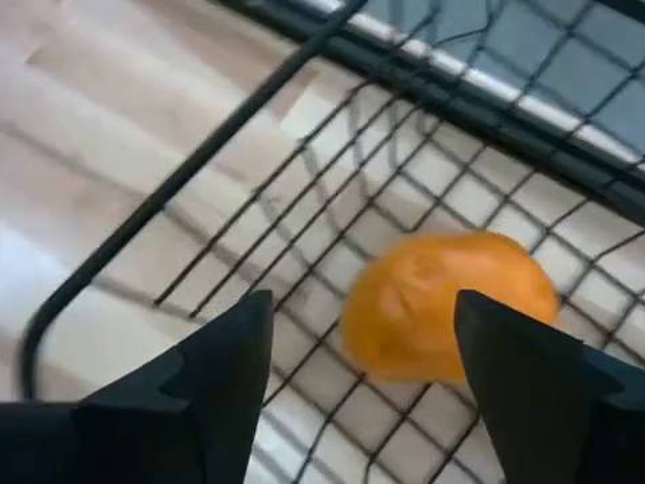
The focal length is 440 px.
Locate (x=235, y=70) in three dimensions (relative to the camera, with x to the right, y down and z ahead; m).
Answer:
(-0.053, -0.105, 0.267)

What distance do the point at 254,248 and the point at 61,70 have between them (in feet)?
0.557

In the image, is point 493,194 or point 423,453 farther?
point 493,194

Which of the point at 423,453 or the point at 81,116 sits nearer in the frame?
the point at 423,453

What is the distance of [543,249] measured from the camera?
23.3cm

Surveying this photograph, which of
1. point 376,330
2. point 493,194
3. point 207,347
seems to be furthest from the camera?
point 493,194

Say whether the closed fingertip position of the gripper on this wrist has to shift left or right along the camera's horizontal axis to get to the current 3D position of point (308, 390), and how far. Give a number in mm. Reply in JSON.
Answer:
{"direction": "left", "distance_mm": 21}

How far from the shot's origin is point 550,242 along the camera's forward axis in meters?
0.233

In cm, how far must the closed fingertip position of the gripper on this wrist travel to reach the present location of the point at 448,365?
7.6

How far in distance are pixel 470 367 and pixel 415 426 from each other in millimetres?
135

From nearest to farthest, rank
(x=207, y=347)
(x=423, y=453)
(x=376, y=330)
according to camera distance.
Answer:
1. (x=207, y=347)
2. (x=376, y=330)
3. (x=423, y=453)

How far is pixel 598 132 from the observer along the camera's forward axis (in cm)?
23.2

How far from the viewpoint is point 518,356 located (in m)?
0.077

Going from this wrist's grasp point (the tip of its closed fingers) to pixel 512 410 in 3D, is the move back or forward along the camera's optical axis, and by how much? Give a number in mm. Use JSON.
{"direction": "back", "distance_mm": 29}

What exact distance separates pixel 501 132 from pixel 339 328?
5.44 inches

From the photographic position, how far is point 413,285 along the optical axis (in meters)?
0.173

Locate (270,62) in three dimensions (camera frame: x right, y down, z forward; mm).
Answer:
(-32, -110, 268)

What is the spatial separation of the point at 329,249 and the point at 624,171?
0.525ft

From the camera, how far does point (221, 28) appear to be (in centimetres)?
27.5

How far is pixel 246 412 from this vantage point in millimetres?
83

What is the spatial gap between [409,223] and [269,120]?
0.102m

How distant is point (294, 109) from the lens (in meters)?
0.260

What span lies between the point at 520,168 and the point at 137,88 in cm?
23.2

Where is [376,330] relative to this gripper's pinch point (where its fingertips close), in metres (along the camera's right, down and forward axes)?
(0.008, 0.017, 0.066)

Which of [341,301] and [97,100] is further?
[97,100]

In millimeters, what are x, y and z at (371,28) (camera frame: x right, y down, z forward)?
(28, -123, 249)

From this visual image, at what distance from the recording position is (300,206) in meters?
0.245
